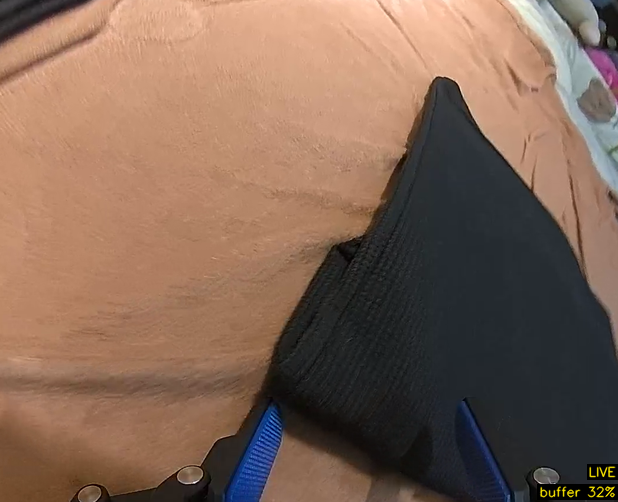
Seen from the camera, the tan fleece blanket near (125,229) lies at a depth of twelve centimetres.
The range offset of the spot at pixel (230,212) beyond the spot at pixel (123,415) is five centimetres.
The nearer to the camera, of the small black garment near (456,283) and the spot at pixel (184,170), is the spot at pixel (184,170).
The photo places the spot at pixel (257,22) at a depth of twenty centimetres.
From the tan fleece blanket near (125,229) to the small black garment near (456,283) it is seventeen centimetres.
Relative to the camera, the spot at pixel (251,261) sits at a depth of fourteen centimetres.
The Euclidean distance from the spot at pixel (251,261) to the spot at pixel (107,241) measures six centimetres.
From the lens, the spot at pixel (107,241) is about eleven centimetres away.
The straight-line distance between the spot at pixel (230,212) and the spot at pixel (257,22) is fourteen centimetres.
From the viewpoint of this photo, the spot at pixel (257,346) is thirteen centimetres away.
